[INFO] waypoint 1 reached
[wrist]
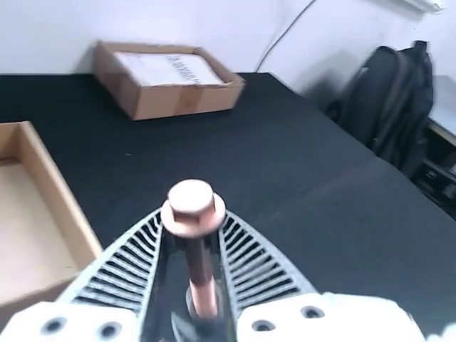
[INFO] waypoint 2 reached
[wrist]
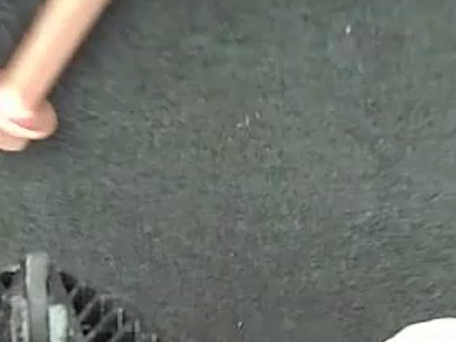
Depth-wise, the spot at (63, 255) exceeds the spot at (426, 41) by 2.5 centimeters.
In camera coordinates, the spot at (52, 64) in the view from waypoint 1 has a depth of 54.5 centimeters.
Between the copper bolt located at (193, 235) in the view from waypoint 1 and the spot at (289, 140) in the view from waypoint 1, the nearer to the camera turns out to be the copper bolt located at (193, 235) in the view from waypoint 1.
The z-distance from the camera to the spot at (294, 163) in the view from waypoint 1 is 53.6 centimeters.
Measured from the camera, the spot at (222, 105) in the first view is 62.8 centimeters away.
